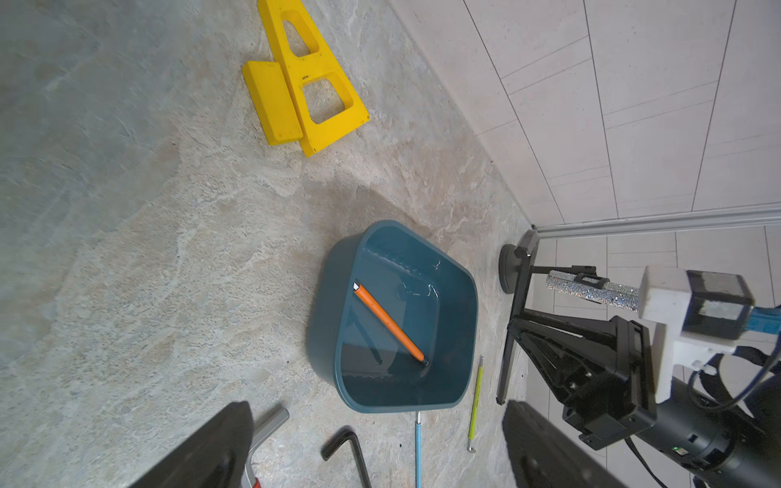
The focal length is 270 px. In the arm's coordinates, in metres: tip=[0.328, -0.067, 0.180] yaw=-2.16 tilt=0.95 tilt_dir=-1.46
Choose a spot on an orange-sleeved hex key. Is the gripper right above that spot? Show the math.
Orange-sleeved hex key: pixel (364, 295)
Spot straight below the gripper: (220, 341)
Offset right in the picture ~ 0.138 m
Offset up in the picture ~ 0.027 m
Picture right, in the arm's axes = (cos(yaw), sin(yaw)) = (cos(-2.16), sin(-2.16)) = (-0.556, -0.831)
Picture up, in the arm's axes = (-sin(yaw), cos(yaw)) = (0.831, -0.556)
Move = offset right * picture right + offset up * picture up = 0.138 * (-0.556, -0.831) + 0.027 * (0.831, -0.556) = (-0.054, -0.130) m
Target = tip + move = (0.328, -0.067) + (-0.054, -0.130) = (0.274, -0.197) m
Distance to move = sqrt((-0.054)**2 + (-0.130)**2) = 0.141 m
Lined up (within 0.02 m)? 0.141 >= 0.02, so no
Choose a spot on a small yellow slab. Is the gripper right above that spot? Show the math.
Small yellow slab: pixel (264, 77)
Spot straight below the gripper: (220, 341)
Offset right in the picture ~ 0.018 m
Offset up in the picture ~ 0.201 m
Picture right, in the arm's axes = (cos(yaw), sin(yaw)) = (cos(-2.16), sin(-2.16)) = (-0.556, -0.831)
Picture up, in the arm's axes = (-sin(yaw), cos(yaw)) = (0.831, -0.556)
Move = offset right * picture right + offset up * picture up = 0.018 * (-0.556, -0.831) + 0.201 * (0.831, -0.556) = (0.157, -0.127) m
Target = tip + move = (0.328, -0.067) + (0.157, -0.127) = (0.485, -0.194) m
Distance to move = sqrt(0.157**2 + (-0.127)**2) = 0.202 m
Lined up (within 0.02 m)? 0.202 >= 0.02, so no
